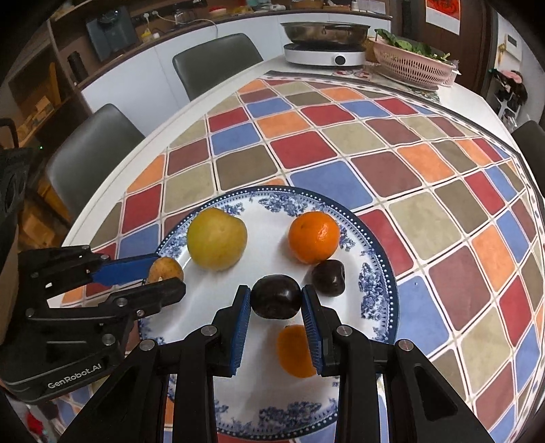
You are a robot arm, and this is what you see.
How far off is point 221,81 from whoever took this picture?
It's roughly 22.8 in from the lens.
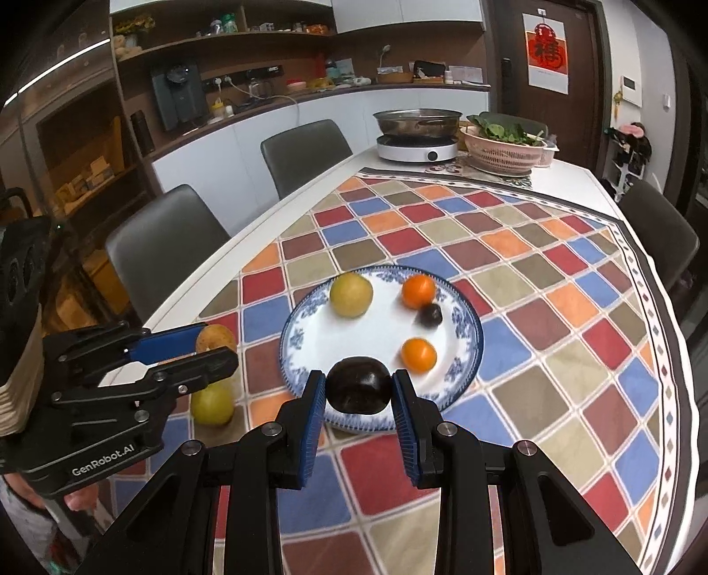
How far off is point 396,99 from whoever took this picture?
It's roughly 57.4 in from the lens.
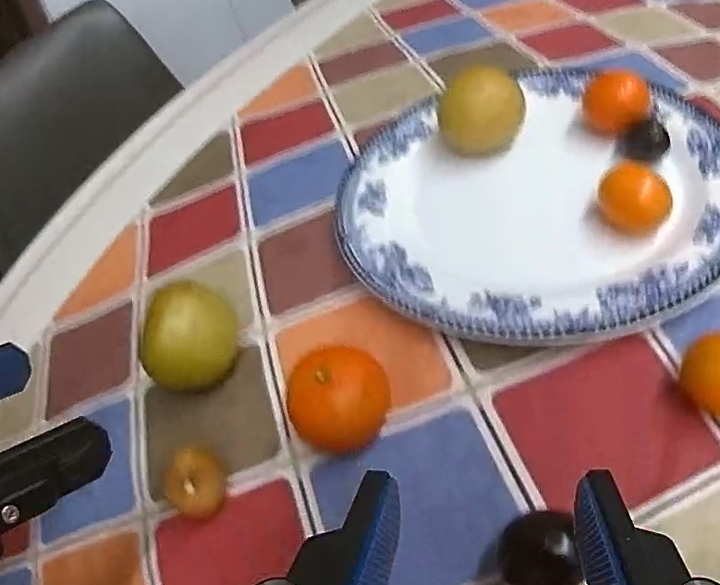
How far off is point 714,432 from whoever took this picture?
It's roughly 6.7 in from the lens.
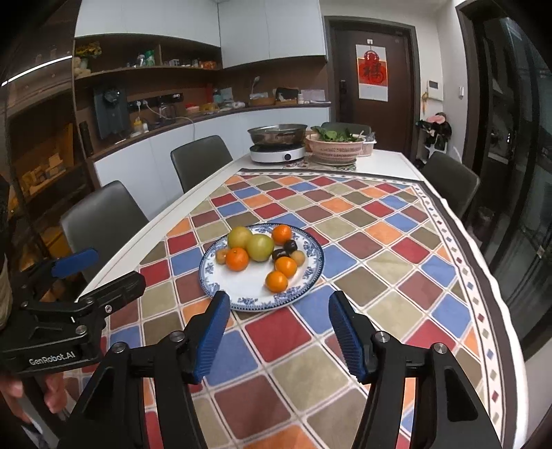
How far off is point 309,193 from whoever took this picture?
It's roughly 23.0 in from the lens.
